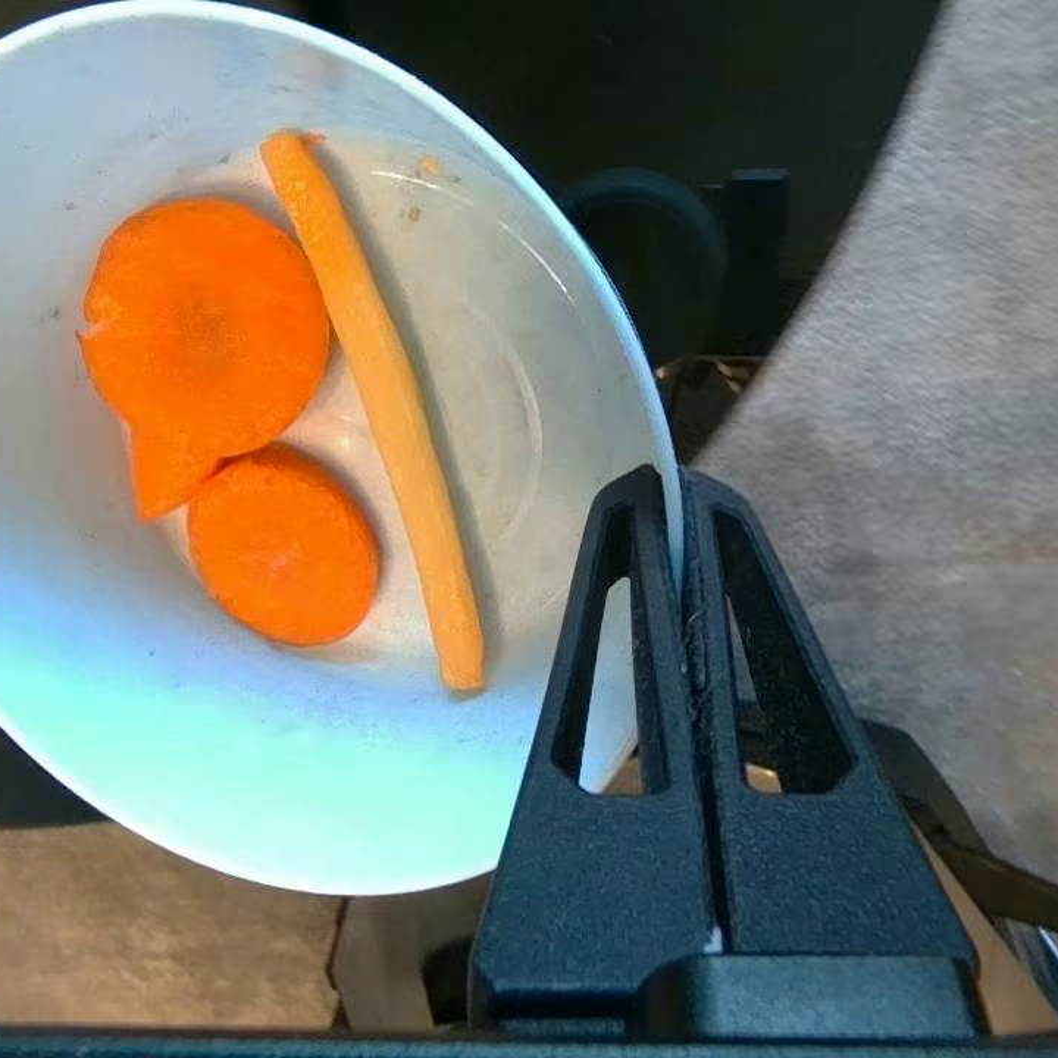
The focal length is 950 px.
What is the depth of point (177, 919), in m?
1.024
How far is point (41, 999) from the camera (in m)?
1.092
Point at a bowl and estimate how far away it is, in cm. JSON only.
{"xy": [300, 766], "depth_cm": 16.4}
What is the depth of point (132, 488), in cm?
16.6
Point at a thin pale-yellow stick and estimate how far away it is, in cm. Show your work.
Pixel: (306, 193)
Endpoints: (293, 133), (483, 683)
Apparent size = √((483 - 293)² + (683 - 133)²) = 582 px
True size ≈ 9.5 cm
Distance from the camera = focal length × true size / apparent size = 950 × 9.5 / 582 = 15.5 cm
